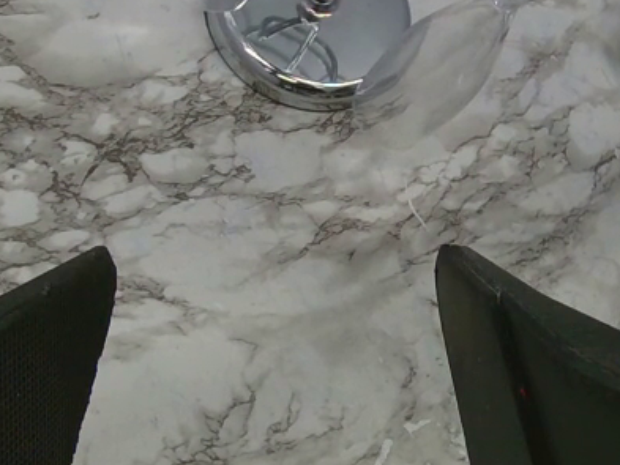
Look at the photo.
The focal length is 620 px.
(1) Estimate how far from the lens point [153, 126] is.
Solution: approximately 37.2 cm
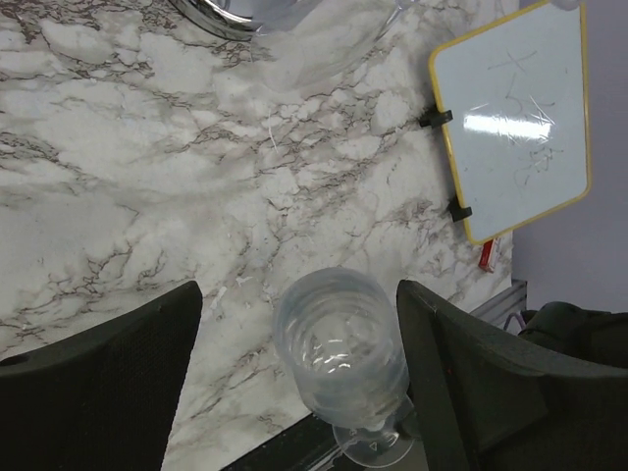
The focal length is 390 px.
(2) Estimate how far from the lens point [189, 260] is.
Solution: approximately 31.7 cm
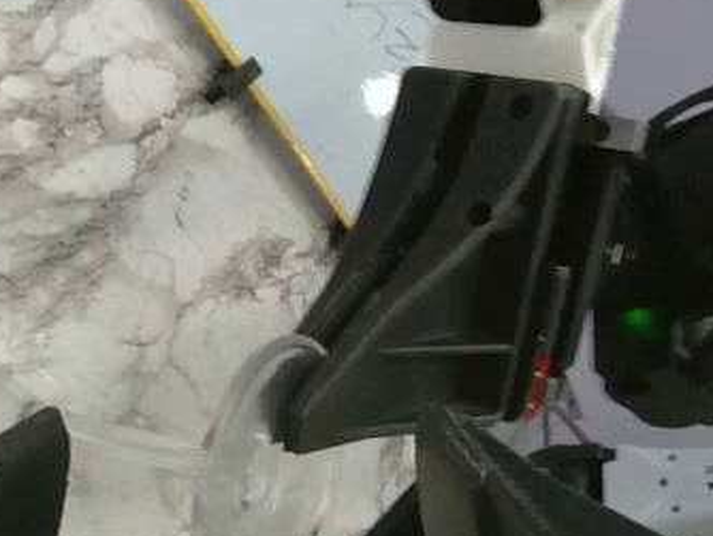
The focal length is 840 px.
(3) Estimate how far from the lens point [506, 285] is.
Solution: approximately 24.7 cm
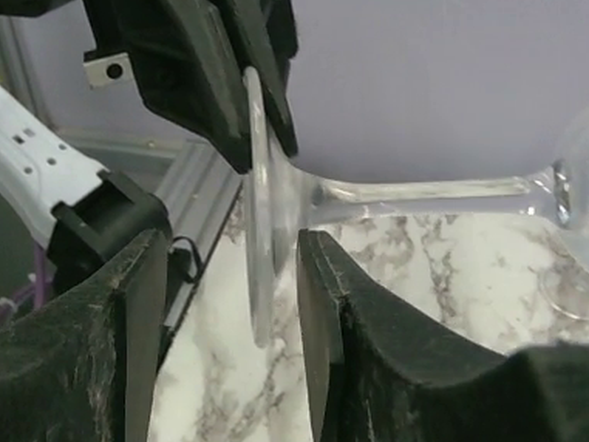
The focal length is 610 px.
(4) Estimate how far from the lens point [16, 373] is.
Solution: approximately 6.6 cm
